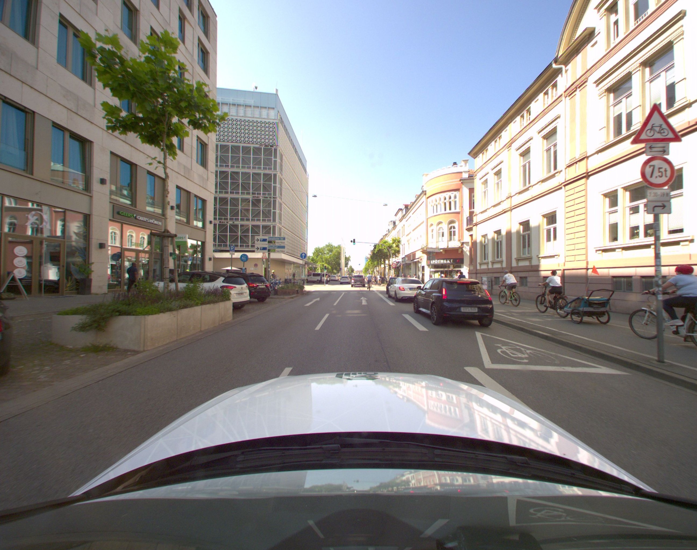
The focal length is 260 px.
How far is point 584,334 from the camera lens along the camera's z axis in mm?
6689

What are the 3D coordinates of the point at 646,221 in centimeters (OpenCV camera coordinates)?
(1058, -185, 942)

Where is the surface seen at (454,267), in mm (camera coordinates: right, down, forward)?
(13489, -750, 34782)

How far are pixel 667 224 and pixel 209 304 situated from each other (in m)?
15.2

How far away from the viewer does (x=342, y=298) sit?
17091 millimetres

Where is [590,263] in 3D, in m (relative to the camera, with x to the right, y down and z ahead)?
(10.37, -0.45, 11.42)

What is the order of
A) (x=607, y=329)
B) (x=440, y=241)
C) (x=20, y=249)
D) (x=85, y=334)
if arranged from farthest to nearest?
(x=440, y=241), (x=20, y=249), (x=607, y=329), (x=85, y=334)

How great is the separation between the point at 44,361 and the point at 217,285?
5.94m

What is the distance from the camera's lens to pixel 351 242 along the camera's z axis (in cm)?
3779

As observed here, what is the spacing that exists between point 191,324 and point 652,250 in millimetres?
14994

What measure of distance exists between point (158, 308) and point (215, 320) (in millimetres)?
2444

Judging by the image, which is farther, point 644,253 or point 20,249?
point 20,249

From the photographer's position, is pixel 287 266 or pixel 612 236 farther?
pixel 287 266

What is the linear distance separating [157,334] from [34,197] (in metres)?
11.1

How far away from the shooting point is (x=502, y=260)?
1808 centimetres

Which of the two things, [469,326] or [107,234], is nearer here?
[469,326]

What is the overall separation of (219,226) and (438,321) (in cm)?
4149

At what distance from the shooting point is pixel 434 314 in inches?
314

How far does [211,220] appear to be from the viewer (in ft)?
78.1

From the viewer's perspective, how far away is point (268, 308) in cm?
1261

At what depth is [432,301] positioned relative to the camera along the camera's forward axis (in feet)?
27.8

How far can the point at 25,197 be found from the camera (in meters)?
10.5

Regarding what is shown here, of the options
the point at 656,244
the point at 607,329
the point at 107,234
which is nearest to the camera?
the point at 607,329
